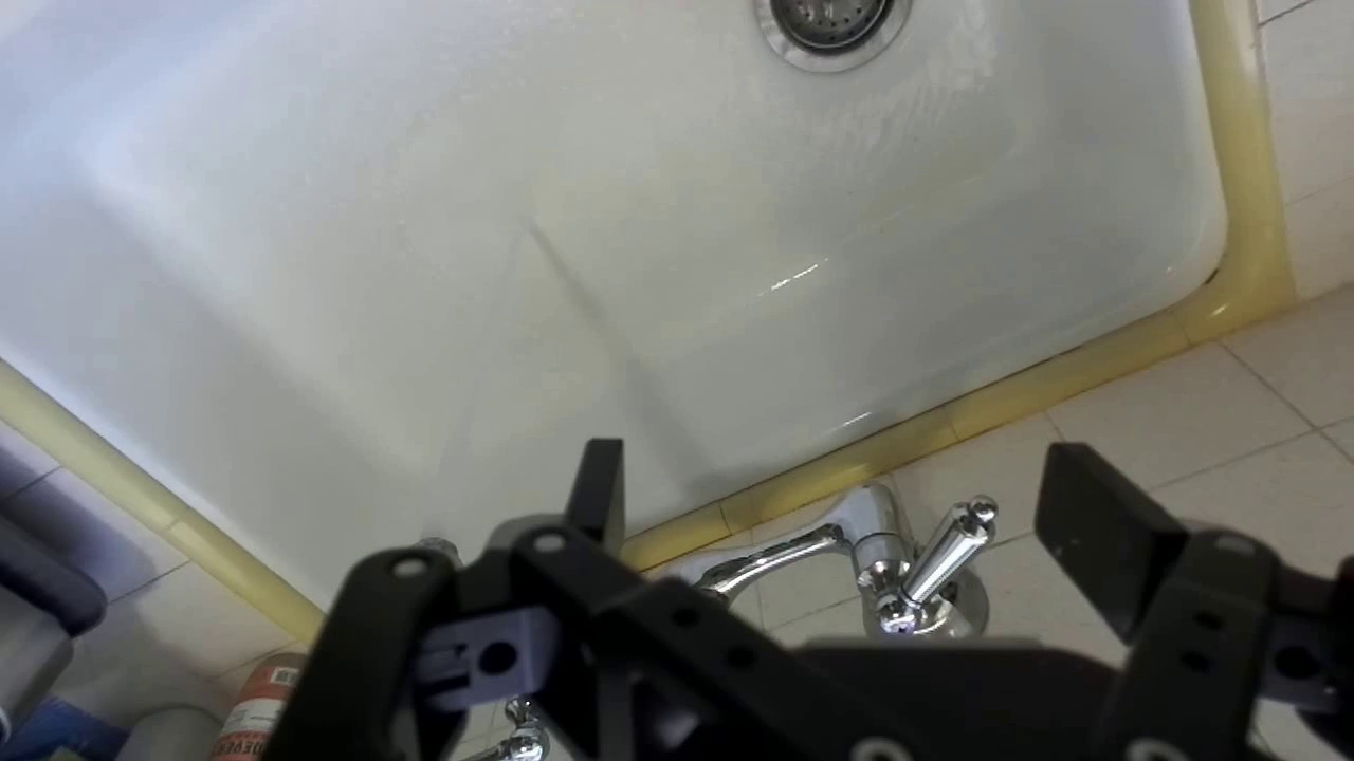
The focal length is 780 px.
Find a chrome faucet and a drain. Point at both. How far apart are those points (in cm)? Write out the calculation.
Chrome faucet: at (923, 598), depth ~ 35.2 cm
Drain: at (825, 33), depth ~ 54.4 cm
Gap in the image plane ~ 34.4 cm
Depth gap = 54.4 - 35.2 = 19.2 cm
Straight-line distance = sqrt(gap in the image plane**2 + depth gap**2) = sqrt(34.4**2 + 19.2**2) = 39.4 cm
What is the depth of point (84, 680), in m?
0.665
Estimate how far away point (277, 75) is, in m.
0.548
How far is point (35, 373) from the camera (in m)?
0.523
